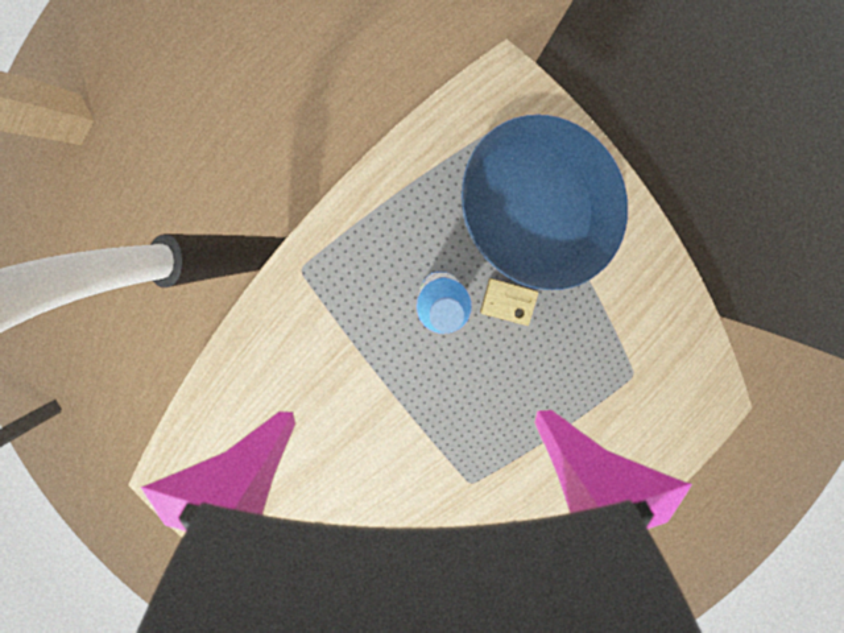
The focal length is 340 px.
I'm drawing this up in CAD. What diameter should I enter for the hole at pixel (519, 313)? 1.6cm
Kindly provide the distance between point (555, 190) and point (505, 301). 17.2cm
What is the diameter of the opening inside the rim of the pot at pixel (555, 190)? 20.6cm
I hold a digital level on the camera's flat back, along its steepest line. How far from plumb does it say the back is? 79°
